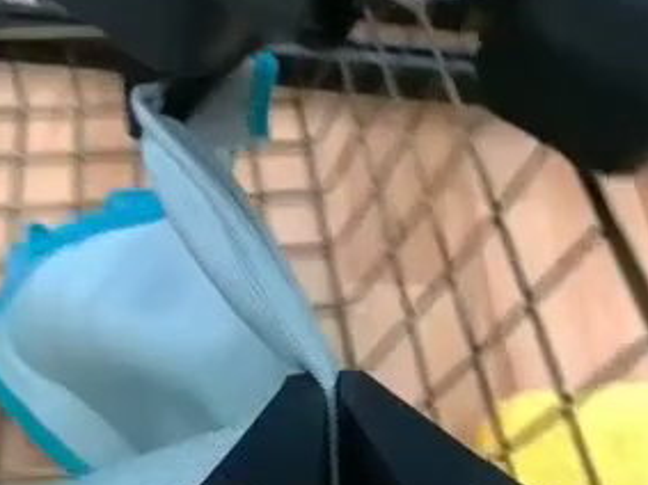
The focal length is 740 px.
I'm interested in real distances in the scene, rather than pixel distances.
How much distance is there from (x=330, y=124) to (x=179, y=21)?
0.244 meters

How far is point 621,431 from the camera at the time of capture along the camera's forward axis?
10.15 inches

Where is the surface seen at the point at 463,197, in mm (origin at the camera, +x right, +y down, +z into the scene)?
(59, -19, 330)

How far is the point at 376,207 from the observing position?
320 mm

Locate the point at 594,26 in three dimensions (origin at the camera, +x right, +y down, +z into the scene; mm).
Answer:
(45, -36, 130)

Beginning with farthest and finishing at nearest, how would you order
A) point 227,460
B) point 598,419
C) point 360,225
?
point 360,225 → point 598,419 → point 227,460

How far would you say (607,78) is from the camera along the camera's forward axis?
0.131m

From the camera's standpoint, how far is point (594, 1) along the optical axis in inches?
5.10

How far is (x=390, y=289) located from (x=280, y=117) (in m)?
0.102

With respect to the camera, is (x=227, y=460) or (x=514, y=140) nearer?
(x=227, y=460)

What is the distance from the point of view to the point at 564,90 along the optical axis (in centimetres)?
13.6

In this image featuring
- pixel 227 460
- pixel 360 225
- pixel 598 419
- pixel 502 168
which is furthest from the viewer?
pixel 502 168

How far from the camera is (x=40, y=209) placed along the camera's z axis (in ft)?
0.968

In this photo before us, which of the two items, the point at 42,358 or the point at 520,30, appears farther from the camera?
the point at 42,358

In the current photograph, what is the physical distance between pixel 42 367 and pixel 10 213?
88 mm

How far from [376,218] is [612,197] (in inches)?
4.23

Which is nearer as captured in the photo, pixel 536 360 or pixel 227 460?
pixel 227 460

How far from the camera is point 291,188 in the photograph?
31.9 cm

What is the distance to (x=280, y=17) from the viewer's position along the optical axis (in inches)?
4.19

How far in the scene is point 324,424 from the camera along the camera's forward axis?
0.086 m

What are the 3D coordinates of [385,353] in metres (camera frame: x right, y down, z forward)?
(0.022, 0.041, 0.277)

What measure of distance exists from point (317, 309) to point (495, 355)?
69 millimetres
